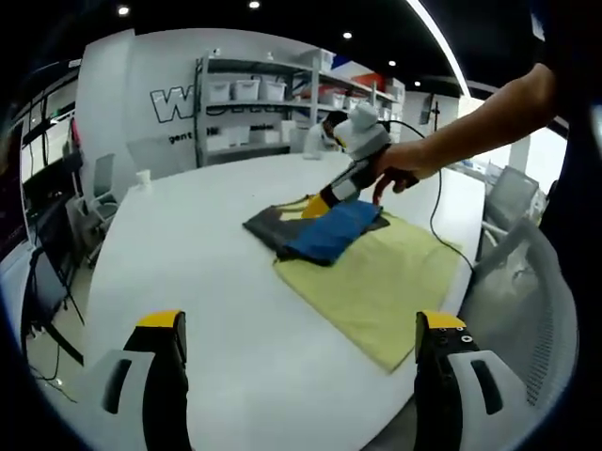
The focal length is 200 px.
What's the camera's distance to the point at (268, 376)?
6.4 in
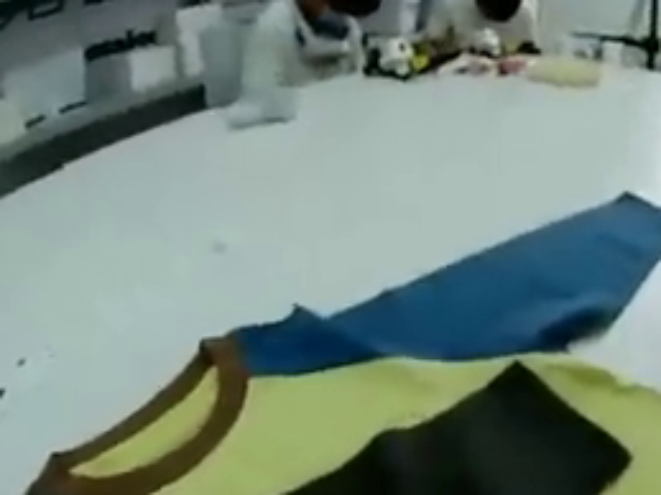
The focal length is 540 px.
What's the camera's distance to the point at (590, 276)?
14.6 in
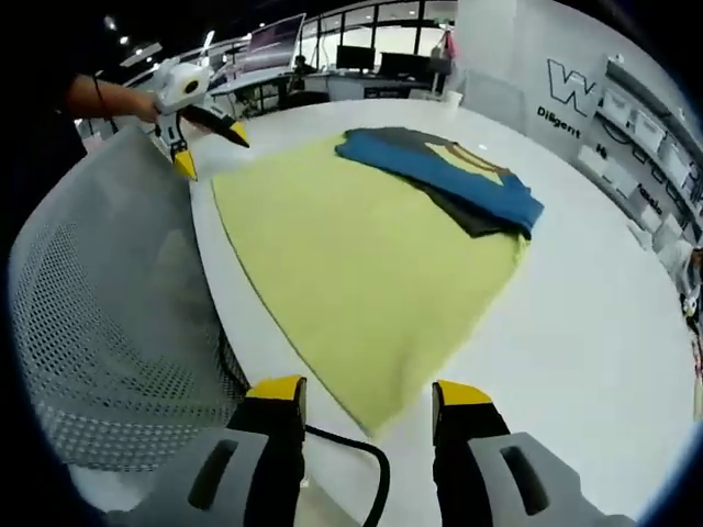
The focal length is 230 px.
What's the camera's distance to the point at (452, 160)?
13.2 in
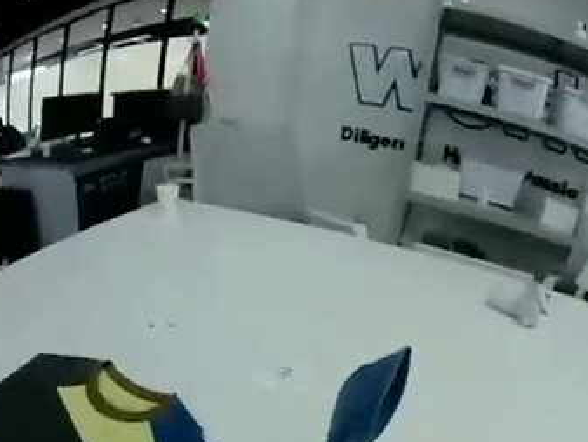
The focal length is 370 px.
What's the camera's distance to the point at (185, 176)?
103.9 in
